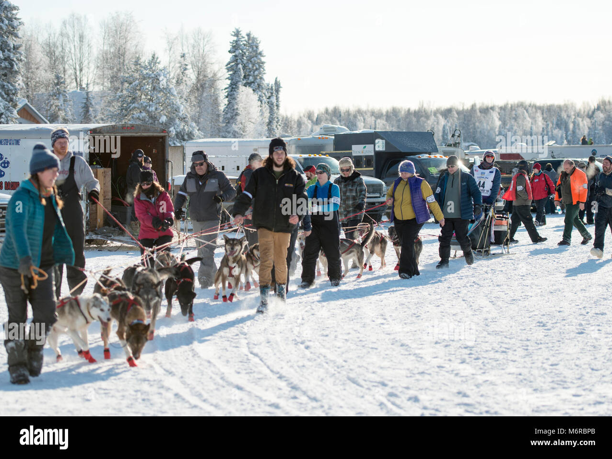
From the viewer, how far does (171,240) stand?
22.3 feet

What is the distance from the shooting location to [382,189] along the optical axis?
16573mm

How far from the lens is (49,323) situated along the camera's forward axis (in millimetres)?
4118

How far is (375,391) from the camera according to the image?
3829mm

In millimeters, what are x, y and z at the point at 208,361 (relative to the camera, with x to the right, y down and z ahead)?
(-726, 981, 4471)

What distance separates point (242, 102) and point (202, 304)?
46.1 m

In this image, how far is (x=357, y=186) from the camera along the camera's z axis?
8459mm

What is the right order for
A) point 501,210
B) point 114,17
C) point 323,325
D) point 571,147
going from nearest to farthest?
point 323,325 < point 501,210 < point 571,147 < point 114,17

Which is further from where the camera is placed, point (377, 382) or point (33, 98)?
point (33, 98)

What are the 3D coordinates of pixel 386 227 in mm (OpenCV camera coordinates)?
(1948, -46, 14472)

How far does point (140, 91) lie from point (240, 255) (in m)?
33.8

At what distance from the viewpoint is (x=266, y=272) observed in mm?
6110

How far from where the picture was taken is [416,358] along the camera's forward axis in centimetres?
457

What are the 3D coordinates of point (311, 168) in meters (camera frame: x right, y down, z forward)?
(0.08, -0.83, 8.18)

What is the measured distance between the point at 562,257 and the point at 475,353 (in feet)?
20.4

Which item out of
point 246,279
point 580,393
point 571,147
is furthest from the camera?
point 571,147

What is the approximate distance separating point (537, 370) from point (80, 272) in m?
4.01

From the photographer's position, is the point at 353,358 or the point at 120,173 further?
the point at 120,173

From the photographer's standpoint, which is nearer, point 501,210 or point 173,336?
point 173,336

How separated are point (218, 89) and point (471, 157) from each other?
32.9 m

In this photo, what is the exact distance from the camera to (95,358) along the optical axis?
454cm

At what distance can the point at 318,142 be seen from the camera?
21187mm
